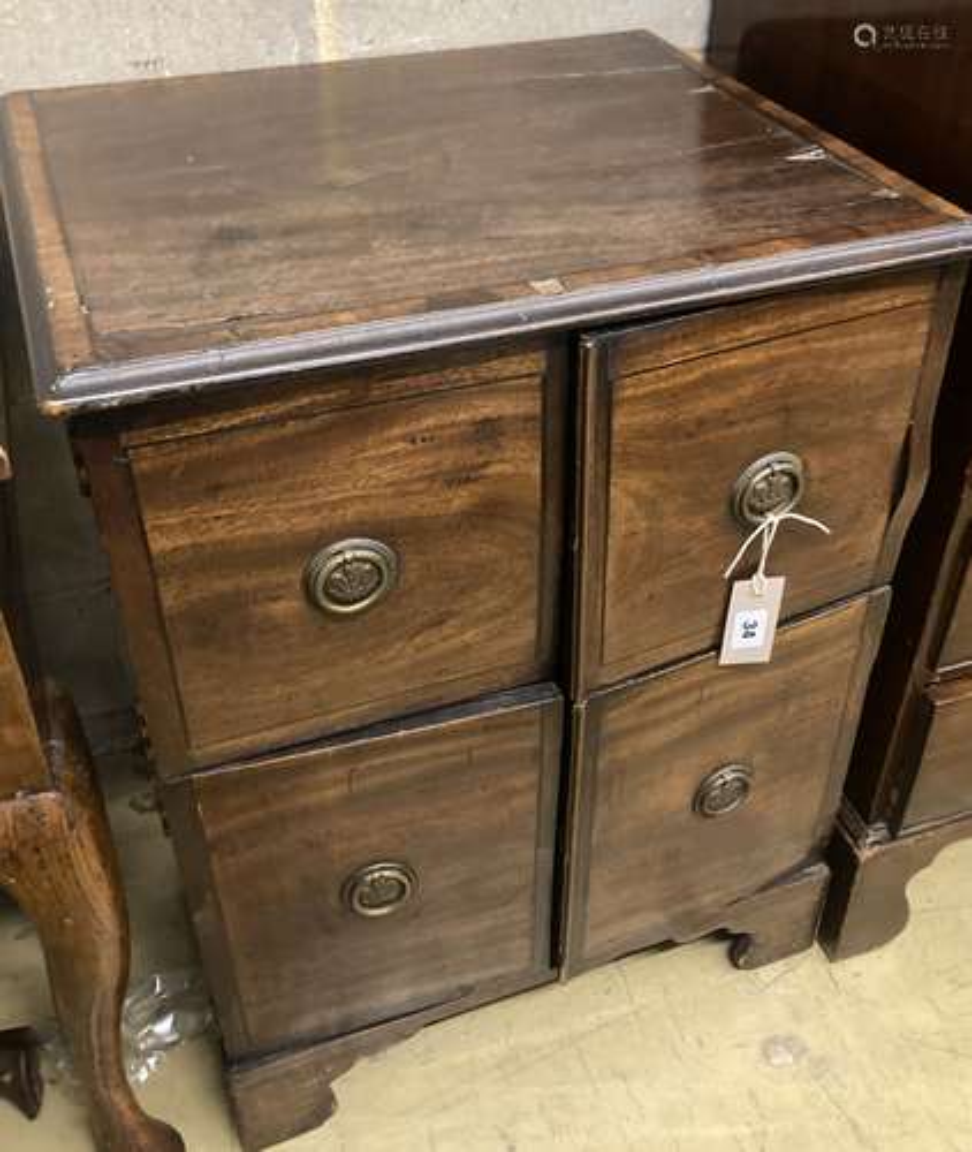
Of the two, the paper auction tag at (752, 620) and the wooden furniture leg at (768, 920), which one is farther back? the wooden furniture leg
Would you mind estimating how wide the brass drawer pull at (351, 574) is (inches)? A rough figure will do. 2 inches
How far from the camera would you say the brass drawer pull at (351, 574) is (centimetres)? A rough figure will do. 112 centimetres
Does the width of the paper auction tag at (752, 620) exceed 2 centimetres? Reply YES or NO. YES
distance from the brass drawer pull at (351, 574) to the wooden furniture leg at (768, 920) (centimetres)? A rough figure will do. 57 centimetres
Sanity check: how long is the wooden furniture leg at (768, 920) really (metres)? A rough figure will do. 0.12 metres
